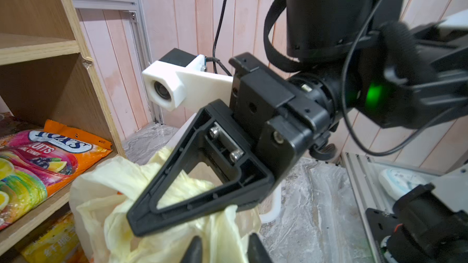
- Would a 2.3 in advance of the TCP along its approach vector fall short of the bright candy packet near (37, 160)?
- yes
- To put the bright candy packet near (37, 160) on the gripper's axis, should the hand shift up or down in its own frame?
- down
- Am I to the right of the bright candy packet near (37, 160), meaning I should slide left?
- yes
